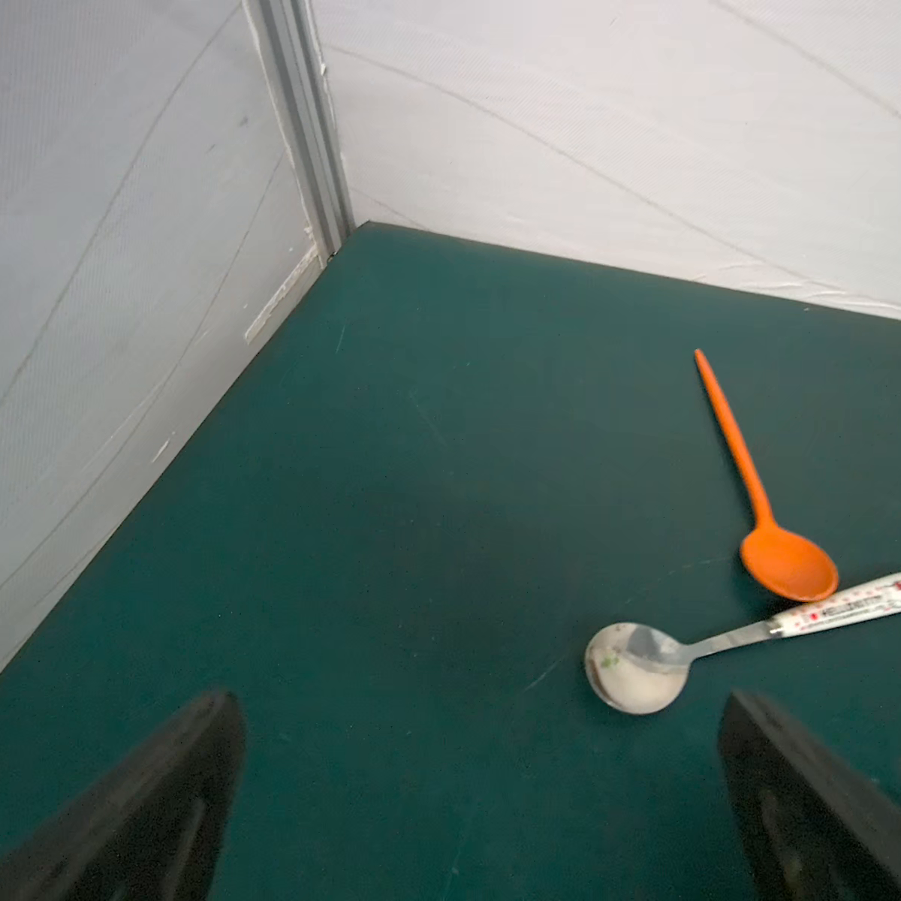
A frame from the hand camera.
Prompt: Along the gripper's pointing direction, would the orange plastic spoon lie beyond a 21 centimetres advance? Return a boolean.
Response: false

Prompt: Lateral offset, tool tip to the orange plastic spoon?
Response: 15.3 centimetres right

